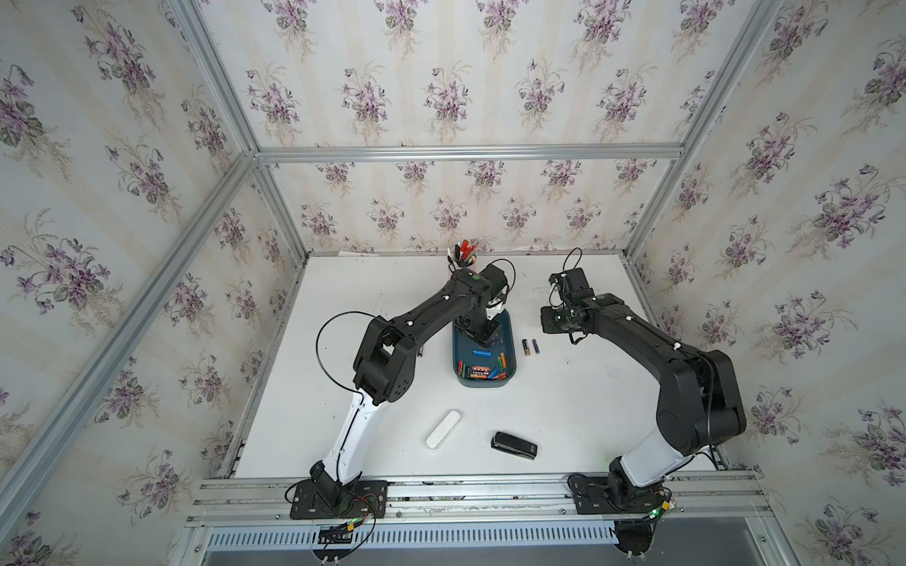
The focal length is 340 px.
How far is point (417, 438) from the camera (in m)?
0.837
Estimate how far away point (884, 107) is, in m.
0.570
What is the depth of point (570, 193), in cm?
110.7
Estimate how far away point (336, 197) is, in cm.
109.0
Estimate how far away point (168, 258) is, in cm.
67.5
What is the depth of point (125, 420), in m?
0.604
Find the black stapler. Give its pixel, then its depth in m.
(501, 441), 0.797 m
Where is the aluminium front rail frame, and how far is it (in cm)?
(718, 518), 75.9 cm
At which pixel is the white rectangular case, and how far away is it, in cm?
(449, 421), 82.7 cm
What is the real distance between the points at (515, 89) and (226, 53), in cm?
68.3
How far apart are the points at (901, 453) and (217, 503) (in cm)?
126.6
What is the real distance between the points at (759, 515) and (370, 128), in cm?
128.4
